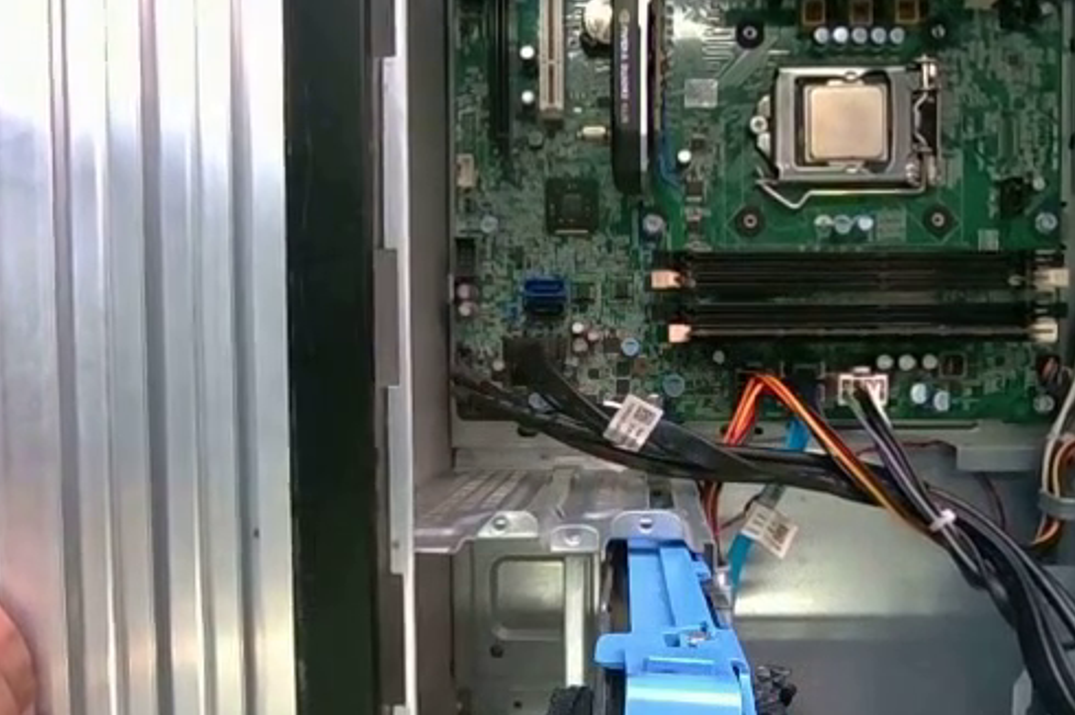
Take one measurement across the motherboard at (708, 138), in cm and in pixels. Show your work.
Real span ≈ 24.2 cm
Opposite edges: (455, 138), (1060, 138)
Apparent span = 1060 - 455 = 605 px
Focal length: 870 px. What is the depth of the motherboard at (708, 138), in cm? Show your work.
Depth = focal length · real span / apparent span = 870 · 24.2 / 605 = 34.8 cm
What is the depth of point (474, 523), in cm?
23.3
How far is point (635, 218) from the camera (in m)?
0.35
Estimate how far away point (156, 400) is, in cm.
37.5
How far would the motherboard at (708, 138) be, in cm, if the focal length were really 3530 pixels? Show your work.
Depth = focal length · real span / apparent span = 3530 · 24.2 / 605 = 141.2 cm
